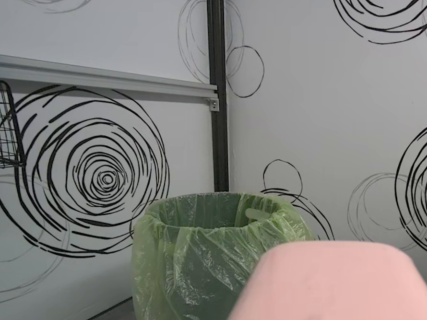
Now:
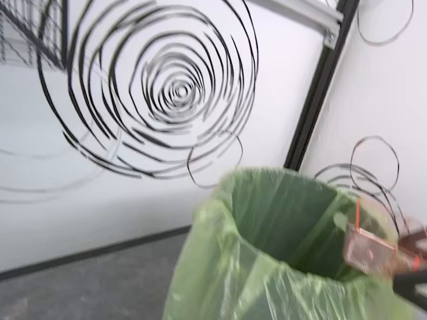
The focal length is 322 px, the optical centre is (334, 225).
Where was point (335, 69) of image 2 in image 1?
[227, 125]
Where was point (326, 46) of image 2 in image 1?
[212, 111]
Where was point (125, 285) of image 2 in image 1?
out of view
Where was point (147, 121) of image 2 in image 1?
[87, 209]
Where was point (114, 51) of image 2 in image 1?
[47, 164]
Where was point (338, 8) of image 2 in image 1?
[211, 82]
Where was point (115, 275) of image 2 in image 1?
out of view
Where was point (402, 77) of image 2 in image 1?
[275, 110]
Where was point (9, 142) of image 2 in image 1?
out of view
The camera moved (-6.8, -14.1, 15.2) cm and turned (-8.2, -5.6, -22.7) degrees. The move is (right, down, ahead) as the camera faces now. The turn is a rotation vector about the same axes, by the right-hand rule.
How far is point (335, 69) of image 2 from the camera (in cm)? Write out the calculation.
Same point in image 1: (227, 125)
Lens distortion: small, but non-square pixels can throw off triangulation
Depth ≈ 71.1 cm
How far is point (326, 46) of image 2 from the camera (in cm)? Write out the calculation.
Same point in image 1: (212, 111)
Lens distortion: small, but non-square pixels can throw off triangulation
Depth ≈ 68.5 cm
